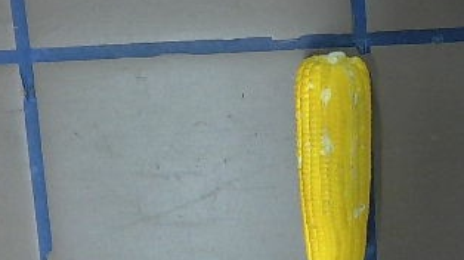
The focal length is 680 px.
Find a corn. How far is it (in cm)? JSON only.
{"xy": [334, 92], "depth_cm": 43.1}
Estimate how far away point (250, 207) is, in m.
0.499
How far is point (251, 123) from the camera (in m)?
0.489
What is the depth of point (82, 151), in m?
0.495
